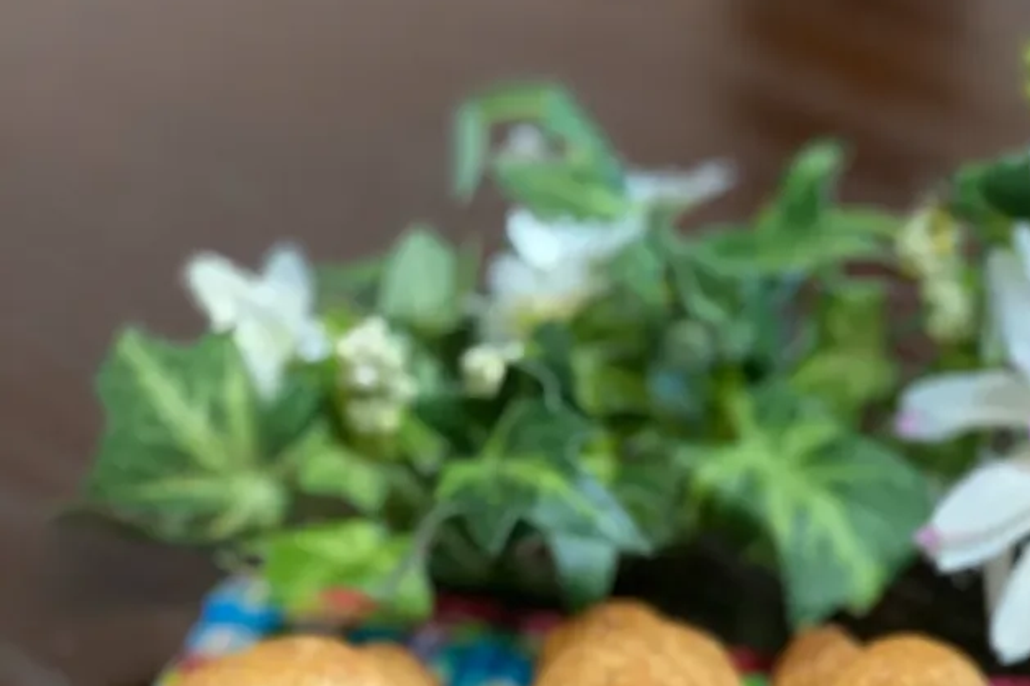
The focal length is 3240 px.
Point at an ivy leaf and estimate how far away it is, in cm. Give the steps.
Pixel: (816, 501)
Endpoints: (734, 419), (889, 577)
Span in pixels = sqrt((889 - 734)**2 + (577 - 419)**2) = 221 px
Actual span ~ 4.4 cm
Depth = focal length * actual span / span in pixels = 3240 * 4.4 / 221 = 64.5 cm
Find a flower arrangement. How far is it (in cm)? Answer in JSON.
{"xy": [831, 405], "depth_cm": 67.2}
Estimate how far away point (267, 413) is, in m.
0.667
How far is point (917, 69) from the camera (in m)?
0.882
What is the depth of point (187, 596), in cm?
69.2
